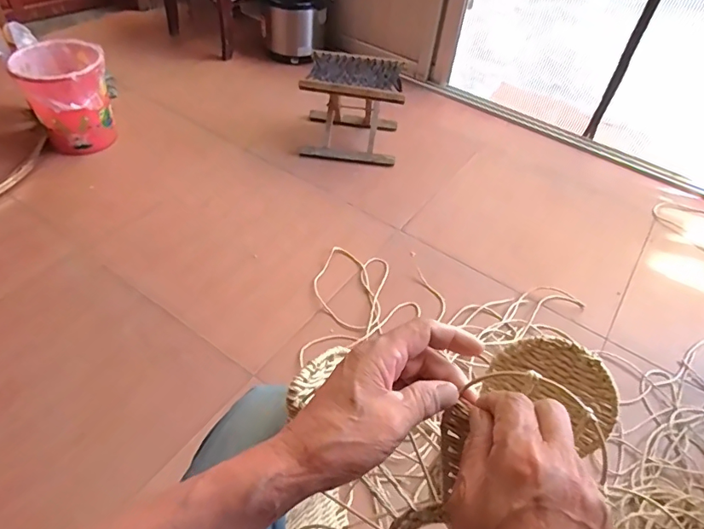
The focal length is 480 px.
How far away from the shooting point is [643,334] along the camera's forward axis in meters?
1.160

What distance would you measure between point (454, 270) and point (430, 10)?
1.071 metres

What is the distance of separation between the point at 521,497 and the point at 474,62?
2467 millimetres

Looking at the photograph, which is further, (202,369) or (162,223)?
(162,223)

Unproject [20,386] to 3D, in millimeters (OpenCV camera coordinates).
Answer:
(-666, 244, 965)

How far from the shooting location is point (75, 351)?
3.367ft

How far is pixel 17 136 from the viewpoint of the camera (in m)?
1.491

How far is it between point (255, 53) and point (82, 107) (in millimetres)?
866

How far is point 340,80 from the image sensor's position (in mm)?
1440

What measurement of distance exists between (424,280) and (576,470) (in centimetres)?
94.8

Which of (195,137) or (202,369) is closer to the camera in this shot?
(202,369)

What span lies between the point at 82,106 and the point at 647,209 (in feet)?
5.467

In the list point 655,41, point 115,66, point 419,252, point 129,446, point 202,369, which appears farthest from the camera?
point 115,66

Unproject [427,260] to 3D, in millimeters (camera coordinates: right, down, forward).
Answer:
(198, -10, 1260)

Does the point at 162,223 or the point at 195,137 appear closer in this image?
the point at 162,223

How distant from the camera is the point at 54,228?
124.3 centimetres

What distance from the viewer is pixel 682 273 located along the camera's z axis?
1301mm

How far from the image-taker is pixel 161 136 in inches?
59.39

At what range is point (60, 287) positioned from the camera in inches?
44.92

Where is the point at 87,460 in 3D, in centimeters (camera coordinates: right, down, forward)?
(-48.4, 35.8, 88.0)

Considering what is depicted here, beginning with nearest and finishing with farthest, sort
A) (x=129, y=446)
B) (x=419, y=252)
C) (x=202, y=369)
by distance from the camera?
1. (x=129, y=446)
2. (x=202, y=369)
3. (x=419, y=252)

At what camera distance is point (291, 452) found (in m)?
0.305

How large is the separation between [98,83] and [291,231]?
66.7 cm
